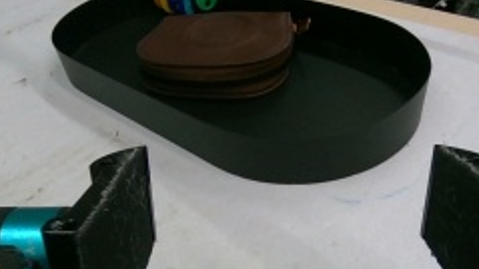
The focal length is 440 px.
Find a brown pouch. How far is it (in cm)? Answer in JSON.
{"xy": [215, 55], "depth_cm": 28.1}
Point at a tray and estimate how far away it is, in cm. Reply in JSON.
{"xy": [353, 115], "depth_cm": 26.7}
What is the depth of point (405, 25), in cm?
35.2
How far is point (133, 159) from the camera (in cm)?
10.3
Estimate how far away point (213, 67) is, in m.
0.273
